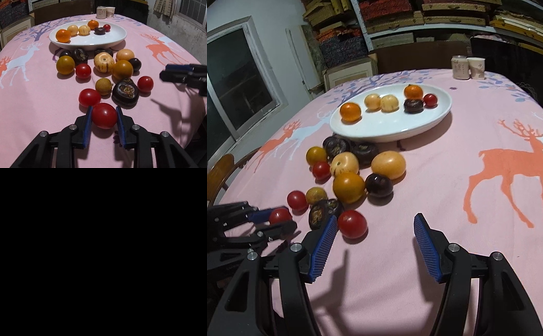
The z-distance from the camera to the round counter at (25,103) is thirteen centimetres.
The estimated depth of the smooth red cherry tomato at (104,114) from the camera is ten centimetres.
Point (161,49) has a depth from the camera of thirty centimetres.
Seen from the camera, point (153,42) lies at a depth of thirty-four centimetres.
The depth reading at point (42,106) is thirteen centimetres.
